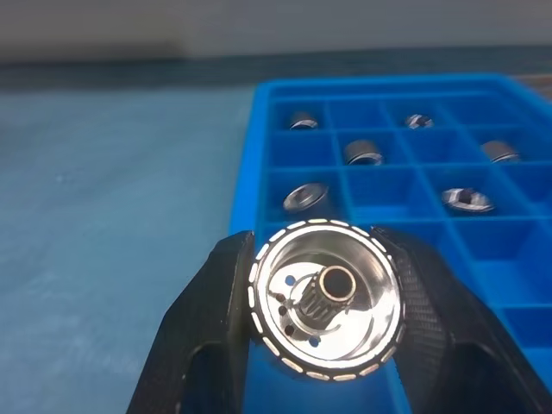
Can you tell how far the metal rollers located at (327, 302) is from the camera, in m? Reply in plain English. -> In camera coordinates, the metal rollers located at (327, 302) has a depth of 0.075m.
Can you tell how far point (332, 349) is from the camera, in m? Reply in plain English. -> In camera coordinates, point (332, 349) has a depth of 0.076m.
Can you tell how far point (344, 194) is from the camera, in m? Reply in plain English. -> In camera coordinates, point (344, 194) has a depth of 0.219m.
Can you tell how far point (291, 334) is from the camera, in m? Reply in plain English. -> In camera coordinates, point (291, 334) has a depth of 0.078m.
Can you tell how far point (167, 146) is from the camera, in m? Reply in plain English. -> In camera coordinates, point (167, 146) has a depth of 0.349m.
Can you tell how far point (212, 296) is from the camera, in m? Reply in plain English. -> In camera coordinates, point (212, 296) has a depth of 0.069m.
